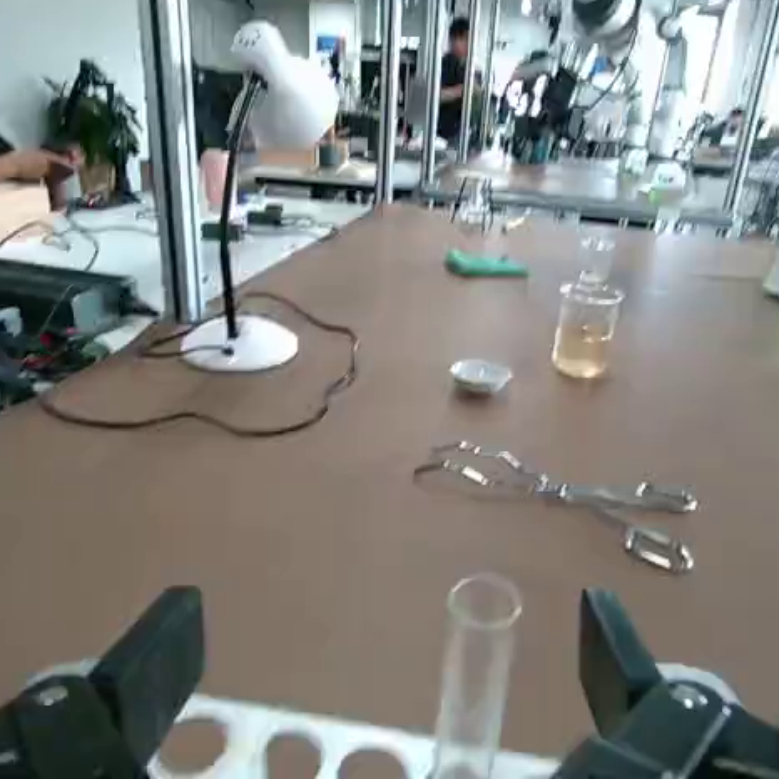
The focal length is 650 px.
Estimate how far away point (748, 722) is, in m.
0.098
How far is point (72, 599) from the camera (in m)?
0.396
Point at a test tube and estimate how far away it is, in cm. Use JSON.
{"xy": [482, 602], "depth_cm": 16.4}
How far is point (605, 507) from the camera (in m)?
0.529
